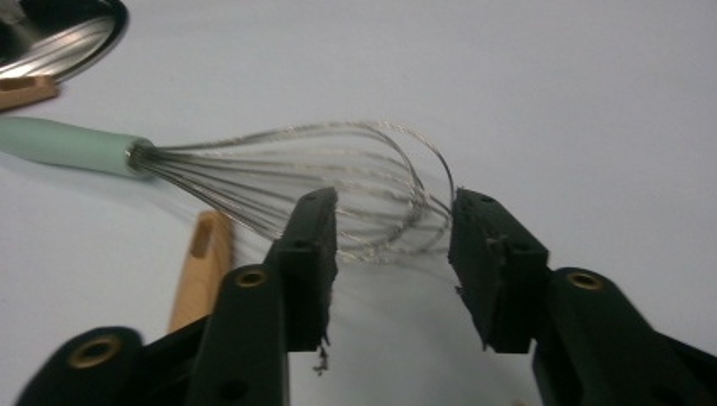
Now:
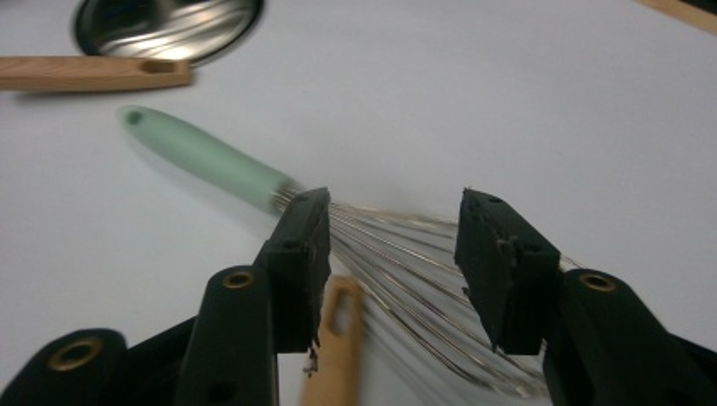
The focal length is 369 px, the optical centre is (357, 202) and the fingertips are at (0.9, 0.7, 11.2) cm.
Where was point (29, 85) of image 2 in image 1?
out of view
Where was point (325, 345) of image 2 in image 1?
[188, 267]
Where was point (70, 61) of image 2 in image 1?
out of view
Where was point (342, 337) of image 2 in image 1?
[205, 258]
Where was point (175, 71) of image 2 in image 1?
[34, 85]
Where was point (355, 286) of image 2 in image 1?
[222, 218]
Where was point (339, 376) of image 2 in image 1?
[201, 288]
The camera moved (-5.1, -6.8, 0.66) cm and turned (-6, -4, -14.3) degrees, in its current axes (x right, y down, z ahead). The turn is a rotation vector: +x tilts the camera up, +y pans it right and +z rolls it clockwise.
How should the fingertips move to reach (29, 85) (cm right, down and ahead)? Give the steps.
In image 1: out of view, so can't triangulate
Estimated depth ≈ 23.1 cm
Right of the camera ≈ -20.7 cm
Down from the camera ≈ -7.4 cm
Offset = (right, down, depth) - fingertips = (-20.7, -7.4, 23.1) - (0.9, 0.7, 11.2) = (-21.6, -8.1, 11.9) cm
If I closed now, would that point be between the fingertips? no
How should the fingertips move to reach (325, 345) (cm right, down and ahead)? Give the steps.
In image 1: (188, 267)
Lens distortion: small
Without the rotation = (188, 267) rotated by (6, 4, 14.3) degrees = (213, 188)
Shift in y = 188 - 345 = -157 px
Pixels from centre = 188 - 202 = -14 px
Depth = (focal length * move down - pixels from centre * move ahead) / shift = (369 * (-6.8) - (-14) * 0.66) / (-157) = (-2509.2 - (-9.24)) / (-157) = -2499.96 / (-157) = 15.9 cm
Right of the camera = (x - centre x) * depth / focal length = (325 - 357) * 15.9 / 369 = -1.4 cm
Down from the camera = (y - centre y) * depth / focal length = (345 - 202) * 15.9 / 369 = 6.2 cm
Offset = (right, down, depth) - fingertips = (-1.4, 6.2, 15.9) - (0.9, 0.7, 11.2) = (-2.3, 5.5, 4.7) cm
If I closed now, would that point be between the fingertips? no
